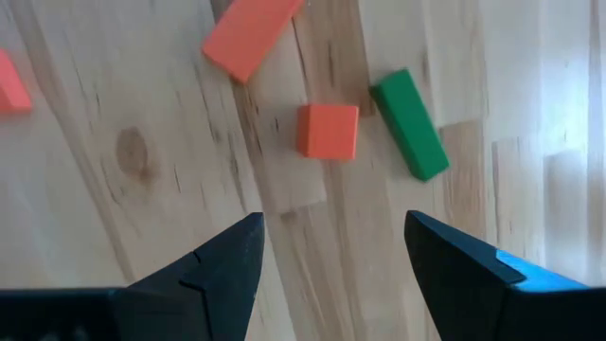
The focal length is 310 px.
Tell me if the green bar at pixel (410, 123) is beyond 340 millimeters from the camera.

no

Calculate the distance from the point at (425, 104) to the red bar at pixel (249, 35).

127 millimeters

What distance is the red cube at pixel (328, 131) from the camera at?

174 millimeters

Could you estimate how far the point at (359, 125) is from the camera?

209 millimeters

